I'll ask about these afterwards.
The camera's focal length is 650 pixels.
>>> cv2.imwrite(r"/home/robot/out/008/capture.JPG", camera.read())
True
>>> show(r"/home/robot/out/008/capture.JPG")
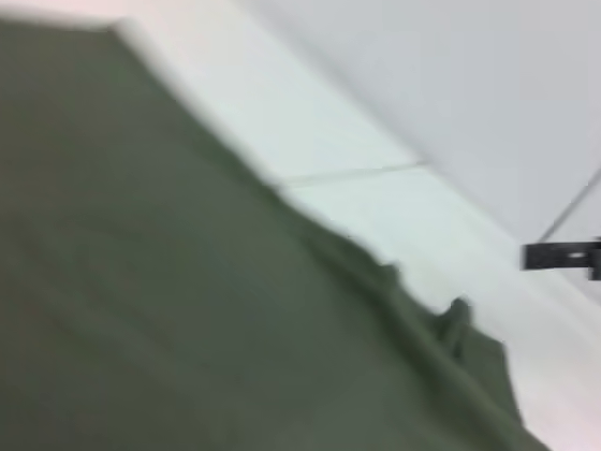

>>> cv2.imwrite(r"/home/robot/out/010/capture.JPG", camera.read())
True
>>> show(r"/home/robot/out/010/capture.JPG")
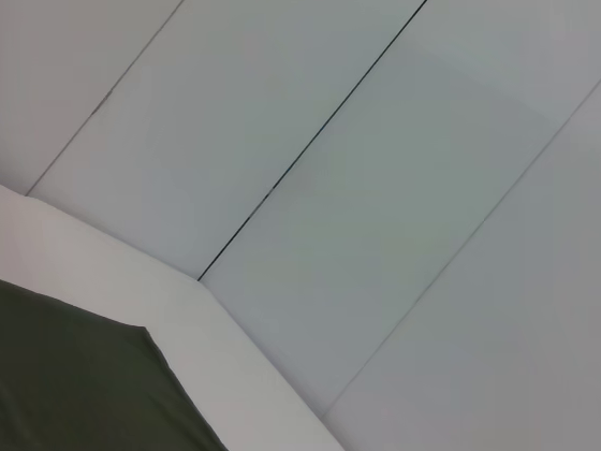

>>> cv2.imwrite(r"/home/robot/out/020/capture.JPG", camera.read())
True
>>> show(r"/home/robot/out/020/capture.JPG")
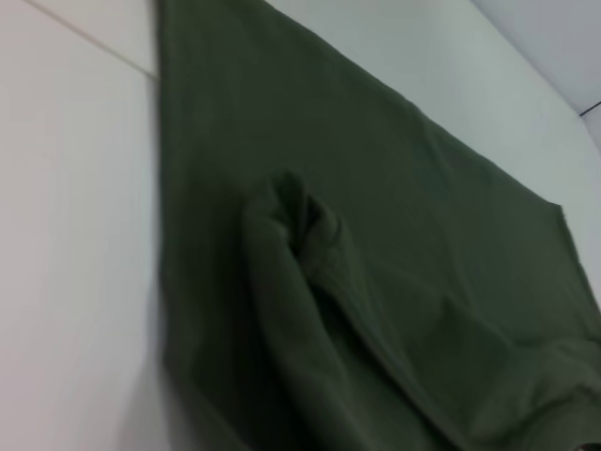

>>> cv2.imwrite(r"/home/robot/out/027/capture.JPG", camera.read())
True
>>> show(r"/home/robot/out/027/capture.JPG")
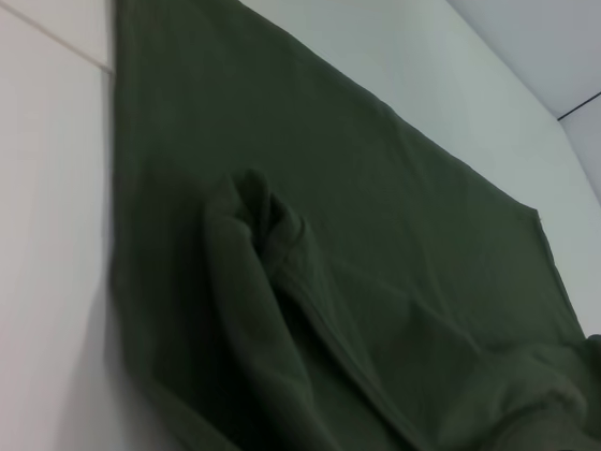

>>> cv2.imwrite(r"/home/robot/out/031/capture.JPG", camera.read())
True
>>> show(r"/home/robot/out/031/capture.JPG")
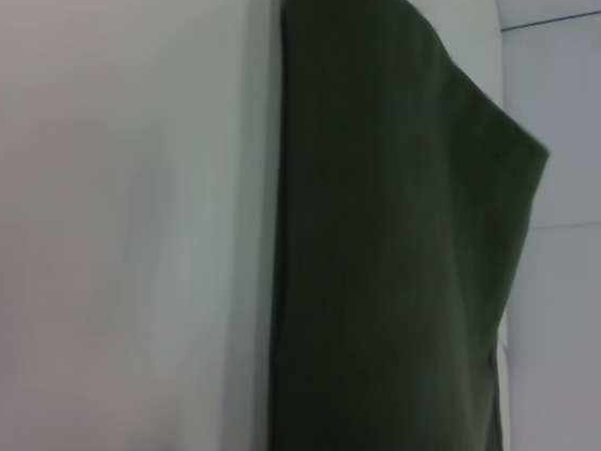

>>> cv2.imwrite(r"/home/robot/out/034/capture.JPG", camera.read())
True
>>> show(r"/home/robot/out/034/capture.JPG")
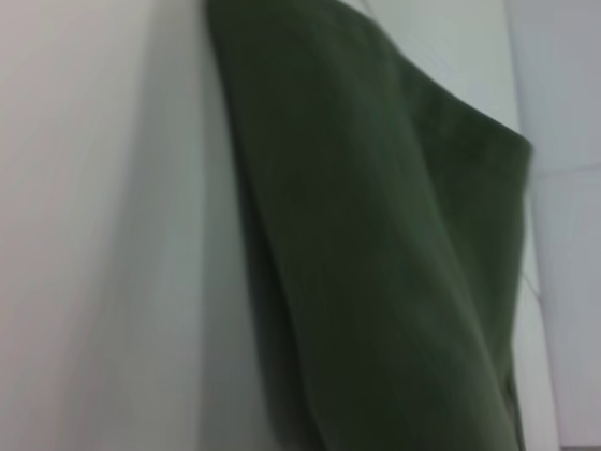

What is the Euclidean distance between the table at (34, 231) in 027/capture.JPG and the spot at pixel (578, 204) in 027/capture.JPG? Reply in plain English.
Straight-line distance, the table at (34, 231) in 027/capture.JPG to the spot at pixel (578, 204) in 027/capture.JPG: 85.2 cm.
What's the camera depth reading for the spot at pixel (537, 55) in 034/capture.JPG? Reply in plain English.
The distance between the lens and the spot at pixel (537, 55) in 034/capture.JPG is 103.3 cm.
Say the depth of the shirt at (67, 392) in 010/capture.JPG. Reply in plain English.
The range from the camera to the shirt at (67, 392) in 010/capture.JPG is 54.9 cm.
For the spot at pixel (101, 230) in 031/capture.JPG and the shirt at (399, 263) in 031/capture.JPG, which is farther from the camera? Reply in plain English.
Of the spot at pixel (101, 230) in 031/capture.JPG and the shirt at (399, 263) in 031/capture.JPG, the more distant from the viewpoint is the shirt at (399, 263) in 031/capture.JPG.
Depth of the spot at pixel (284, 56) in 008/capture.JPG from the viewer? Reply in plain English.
The spot at pixel (284, 56) in 008/capture.JPG lies at roughly 96.9 cm from the camera.
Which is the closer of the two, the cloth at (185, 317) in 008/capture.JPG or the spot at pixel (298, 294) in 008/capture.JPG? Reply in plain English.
Checking the cloth at (185, 317) in 008/capture.JPG against the spot at pixel (298, 294) in 008/capture.JPG, the one with less depth is the cloth at (185, 317) in 008/capture.JPG.
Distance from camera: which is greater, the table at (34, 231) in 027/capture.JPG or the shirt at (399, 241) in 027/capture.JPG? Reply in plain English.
Looking at the table at (34, 231) in 027/capture.JPG and the shirt at (399, 241) in 027/capture.JPG, the one further back is the shirt.
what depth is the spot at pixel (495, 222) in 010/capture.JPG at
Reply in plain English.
The camera is separated from the spot at pixel (495, 222) in 010/capture.JPG by 99.7 cm.
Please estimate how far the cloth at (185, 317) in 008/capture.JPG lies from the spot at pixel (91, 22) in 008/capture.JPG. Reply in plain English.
The cloth at (185, 317) in 008/capture.JPG and the spot at pixel (91, 22) in 008/capture.JPG are 42.4 cm apart.
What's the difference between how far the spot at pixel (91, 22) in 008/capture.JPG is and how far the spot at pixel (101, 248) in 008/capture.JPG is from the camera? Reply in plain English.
The spot at pixel (91, 22) in 008/capture.JPG is more remote from the camera than the spot at pixel (101, 248) in 008/capture.JPG by 27.3 cm.
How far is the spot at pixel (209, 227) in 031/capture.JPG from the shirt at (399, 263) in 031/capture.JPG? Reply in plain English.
As the crow flies, the spot at pixel (209, 227) in 031/capture.JPG to the shirt at (399, 263) in 031/capture.JPG is 6.4 cm.
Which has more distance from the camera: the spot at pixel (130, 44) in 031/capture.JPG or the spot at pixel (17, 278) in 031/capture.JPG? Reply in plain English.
Of the spot at pixel (17, 278) in 031/capture.JPG and the spot at pixel (130, 44) in 031/capture.JPG, the one sitting further away is the spot at pixel (130, 44) in 031/capture.JPG.
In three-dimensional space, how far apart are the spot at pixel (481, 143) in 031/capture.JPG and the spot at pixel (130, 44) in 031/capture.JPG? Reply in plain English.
The 3D distance between the spot at pixel (481, 143) in 031/capture.JPG and the spot at pixel (130, 44) in 031/capture.JPG comes to 19.4 cm.
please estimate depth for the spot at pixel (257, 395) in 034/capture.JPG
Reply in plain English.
The depth of the spot at pixel (257, 395) in 034/capture.JPG is 22.3 cm.
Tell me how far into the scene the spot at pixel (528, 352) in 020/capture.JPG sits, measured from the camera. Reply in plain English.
The z-distance from the camera to the spot at pixel (528, 352) in 020/capture.JPG is 44.4 cm.
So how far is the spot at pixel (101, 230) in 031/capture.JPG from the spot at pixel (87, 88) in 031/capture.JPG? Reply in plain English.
The direct distance between the spot at pixel (101, 230) in 031/capture.JPG and the spot at pixel (87, 88) in 031/capture.JPG works out to 3.4 cm.
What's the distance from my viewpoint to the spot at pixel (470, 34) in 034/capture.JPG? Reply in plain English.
The spot at pixel (470, 34) in 034/capture.JPG appears at a camera distance of 74.3 cm.
